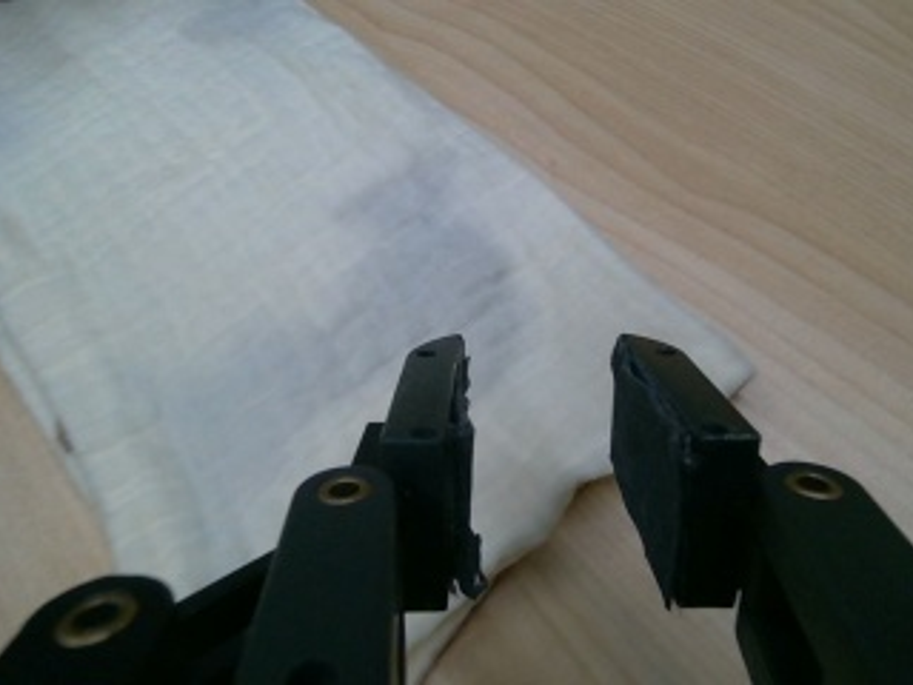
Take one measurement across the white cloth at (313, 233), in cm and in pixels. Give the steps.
Actual size ≈ 15.0 cm
Edges: (24, 399), (482, 137)
Apparent size = √((482 - 24)² + (399 - 137)²) = 528 px
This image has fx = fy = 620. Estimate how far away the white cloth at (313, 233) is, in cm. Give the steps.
Distance = focal length · actual size / apparent size = 620 · 15.0 / 528 = 17.6 cm
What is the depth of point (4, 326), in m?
0.175
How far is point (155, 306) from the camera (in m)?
0.174
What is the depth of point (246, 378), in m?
0.161
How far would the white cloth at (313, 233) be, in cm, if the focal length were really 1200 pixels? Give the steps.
Distance = focal length · actual size / apparent size = 1200 · 15.0 / 528 = 34.1 cm
